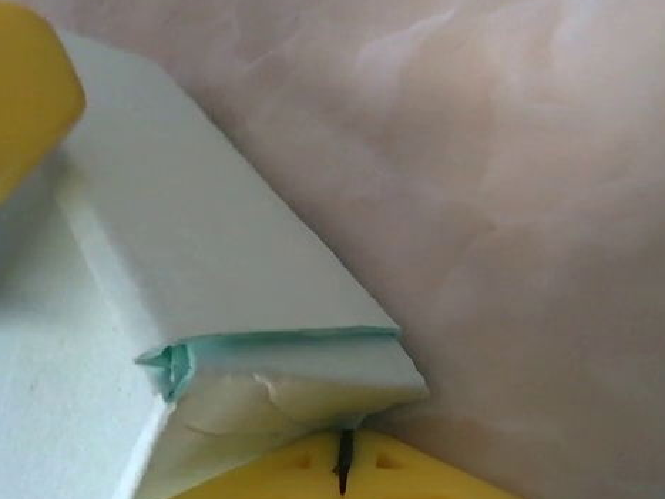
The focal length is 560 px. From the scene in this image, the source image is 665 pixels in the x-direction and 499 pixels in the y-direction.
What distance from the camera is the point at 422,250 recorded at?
0.09m

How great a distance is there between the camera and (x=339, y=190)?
10.4 cm

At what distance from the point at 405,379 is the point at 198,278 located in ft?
0.12

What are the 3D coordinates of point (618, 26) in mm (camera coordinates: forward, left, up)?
(70, -36, 28)

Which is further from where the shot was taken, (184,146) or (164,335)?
(184,146)

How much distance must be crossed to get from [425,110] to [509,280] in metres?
0.03

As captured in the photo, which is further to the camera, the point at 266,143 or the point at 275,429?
the point at 266,143

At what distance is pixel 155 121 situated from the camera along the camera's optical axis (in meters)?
0.10

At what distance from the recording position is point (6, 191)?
69 mm

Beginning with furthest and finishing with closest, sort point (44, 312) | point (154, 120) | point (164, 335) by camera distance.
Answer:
point (154, 120), point (44, 312), point (164, 335)

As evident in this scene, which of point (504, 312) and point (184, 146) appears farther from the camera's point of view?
point (184, 146)

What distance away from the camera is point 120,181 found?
81 mm

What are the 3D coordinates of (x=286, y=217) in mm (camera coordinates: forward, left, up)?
(100, 8, 6)

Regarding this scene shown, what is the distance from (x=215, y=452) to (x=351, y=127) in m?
0.06

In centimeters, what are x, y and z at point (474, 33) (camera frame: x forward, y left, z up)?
(8.5, -2.2, 3.3)

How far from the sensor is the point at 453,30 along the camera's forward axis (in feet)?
0.29

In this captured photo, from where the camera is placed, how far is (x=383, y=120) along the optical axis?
3.84 inches

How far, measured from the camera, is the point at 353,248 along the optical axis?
0.10m

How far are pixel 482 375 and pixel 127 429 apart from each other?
0.05m

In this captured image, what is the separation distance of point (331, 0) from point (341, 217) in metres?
0.04

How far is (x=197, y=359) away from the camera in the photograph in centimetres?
6.1

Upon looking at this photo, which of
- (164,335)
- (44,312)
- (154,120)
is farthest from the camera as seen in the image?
(154,120)

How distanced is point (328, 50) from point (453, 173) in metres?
0.04
